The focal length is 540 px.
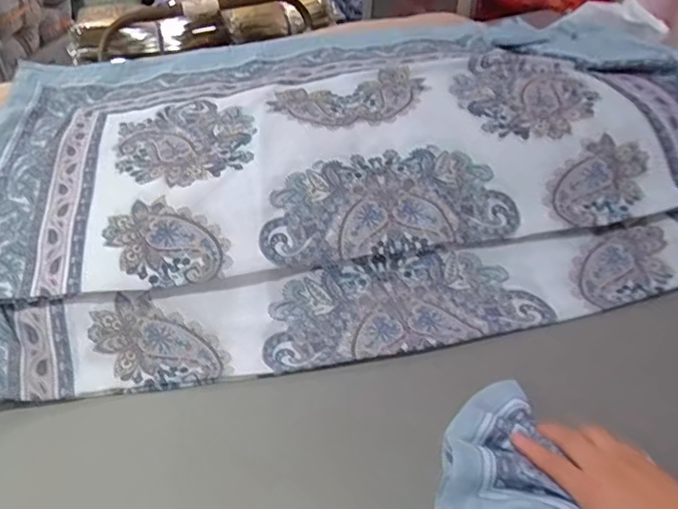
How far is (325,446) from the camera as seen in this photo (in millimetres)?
575

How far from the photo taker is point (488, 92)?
86.0cm

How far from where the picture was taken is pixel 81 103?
2.874ft

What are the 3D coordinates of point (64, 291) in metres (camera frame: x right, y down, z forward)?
(-0.309, 0.041, 0.579)

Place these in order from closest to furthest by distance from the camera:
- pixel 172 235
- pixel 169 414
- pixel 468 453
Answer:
pixel 468 453
pixel 169 414
pixel 172 235

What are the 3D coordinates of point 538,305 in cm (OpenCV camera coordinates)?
(23.1, 6.0, 67.2)

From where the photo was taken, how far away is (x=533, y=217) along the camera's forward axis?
2.411ft

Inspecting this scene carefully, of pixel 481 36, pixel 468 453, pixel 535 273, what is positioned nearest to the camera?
pixel 468 453

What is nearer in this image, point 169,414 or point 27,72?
point 169,414

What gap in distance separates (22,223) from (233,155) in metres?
0.276

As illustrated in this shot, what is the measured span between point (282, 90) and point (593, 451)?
653 mm

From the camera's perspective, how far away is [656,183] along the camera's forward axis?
2.532ft

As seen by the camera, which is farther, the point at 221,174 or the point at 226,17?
the point at 226,17

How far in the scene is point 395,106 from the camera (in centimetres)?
82.7

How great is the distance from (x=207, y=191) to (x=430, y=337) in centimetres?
32.1

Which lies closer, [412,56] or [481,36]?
[412,56]

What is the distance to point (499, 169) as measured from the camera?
0.759 meters

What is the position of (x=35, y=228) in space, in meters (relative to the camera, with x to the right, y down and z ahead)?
(-0.370, -0.032, 0.625)

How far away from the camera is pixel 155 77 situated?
920mm

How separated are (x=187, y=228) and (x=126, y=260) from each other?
0.082m

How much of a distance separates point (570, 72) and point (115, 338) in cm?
81.3

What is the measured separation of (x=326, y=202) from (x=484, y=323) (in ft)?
0.774

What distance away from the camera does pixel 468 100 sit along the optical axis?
849mm
